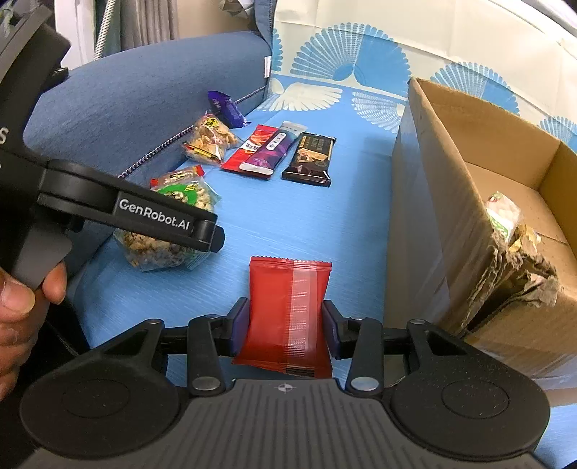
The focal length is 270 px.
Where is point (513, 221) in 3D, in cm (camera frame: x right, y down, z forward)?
(22.3, -2.1, 19.3)

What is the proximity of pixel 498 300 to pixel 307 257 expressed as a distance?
17.2 cm

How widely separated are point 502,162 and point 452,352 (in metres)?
0.392

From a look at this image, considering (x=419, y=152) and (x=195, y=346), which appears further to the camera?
(x=419, y=152)

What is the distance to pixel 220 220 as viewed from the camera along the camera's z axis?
0.260m

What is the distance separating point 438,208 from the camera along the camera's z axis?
121 mm

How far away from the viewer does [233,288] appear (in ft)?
0.678

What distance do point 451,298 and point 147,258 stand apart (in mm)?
195

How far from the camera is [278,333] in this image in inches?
5.04

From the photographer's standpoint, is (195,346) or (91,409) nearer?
(91,409)

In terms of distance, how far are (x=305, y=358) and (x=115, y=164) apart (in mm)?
263

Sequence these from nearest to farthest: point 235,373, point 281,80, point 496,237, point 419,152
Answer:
point 496,237 < point 235,373 < point 419,152 < point 281,80

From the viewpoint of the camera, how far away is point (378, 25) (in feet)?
1.384

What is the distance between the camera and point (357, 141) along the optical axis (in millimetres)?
399

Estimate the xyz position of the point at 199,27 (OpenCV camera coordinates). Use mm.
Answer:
(-309, -762, 691)

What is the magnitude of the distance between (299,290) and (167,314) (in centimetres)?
11.2

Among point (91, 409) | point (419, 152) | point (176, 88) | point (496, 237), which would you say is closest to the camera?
point (91, 409)

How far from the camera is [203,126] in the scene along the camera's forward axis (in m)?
0.322

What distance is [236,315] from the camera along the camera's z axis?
109mm

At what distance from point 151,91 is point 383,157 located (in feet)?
1.077

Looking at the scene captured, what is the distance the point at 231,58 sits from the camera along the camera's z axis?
38.5 centimetres

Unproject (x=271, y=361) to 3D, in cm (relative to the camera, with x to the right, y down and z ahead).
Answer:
(-0.8, 5.9, 12.4)

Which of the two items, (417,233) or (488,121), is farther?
(488,121)
